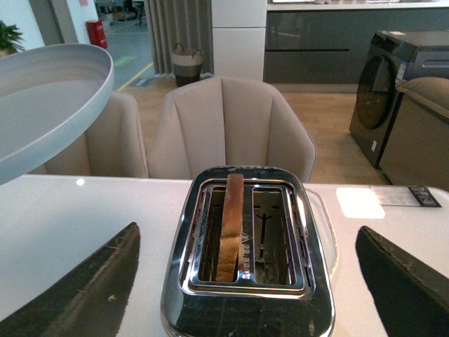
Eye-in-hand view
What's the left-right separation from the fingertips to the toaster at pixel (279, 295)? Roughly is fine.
right by 4 centimeters
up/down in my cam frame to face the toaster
down
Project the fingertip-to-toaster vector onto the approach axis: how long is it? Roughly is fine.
8 centimeters
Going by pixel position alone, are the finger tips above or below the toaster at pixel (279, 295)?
above
